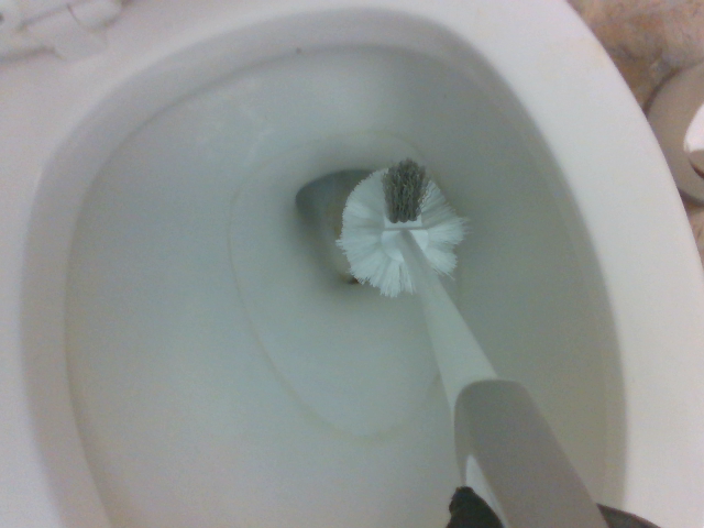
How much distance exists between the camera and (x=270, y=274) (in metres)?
0.513

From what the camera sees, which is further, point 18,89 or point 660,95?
point 660,95

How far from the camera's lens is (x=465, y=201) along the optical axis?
433 millimetres

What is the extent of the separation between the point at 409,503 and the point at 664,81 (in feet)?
1.588

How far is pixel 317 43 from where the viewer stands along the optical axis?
0.361 meters

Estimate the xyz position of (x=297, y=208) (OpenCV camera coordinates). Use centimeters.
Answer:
(-4.8, -4.1, 56.4)

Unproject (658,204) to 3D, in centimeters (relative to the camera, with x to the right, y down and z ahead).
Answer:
(12.7, -2.2, 28.1)

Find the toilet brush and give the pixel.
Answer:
(398, 224)

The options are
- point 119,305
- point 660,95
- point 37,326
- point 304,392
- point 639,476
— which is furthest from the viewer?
point 660,95

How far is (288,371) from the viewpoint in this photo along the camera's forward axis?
1.581ft

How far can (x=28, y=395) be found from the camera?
0.332 m

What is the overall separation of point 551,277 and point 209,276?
244 mm

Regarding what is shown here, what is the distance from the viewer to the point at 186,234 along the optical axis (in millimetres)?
460

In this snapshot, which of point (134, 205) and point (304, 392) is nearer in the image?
point (134, 205)

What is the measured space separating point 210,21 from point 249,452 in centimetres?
26.5

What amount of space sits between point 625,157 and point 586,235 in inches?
1.44

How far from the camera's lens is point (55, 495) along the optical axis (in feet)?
1.067

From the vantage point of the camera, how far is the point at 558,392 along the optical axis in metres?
0.338
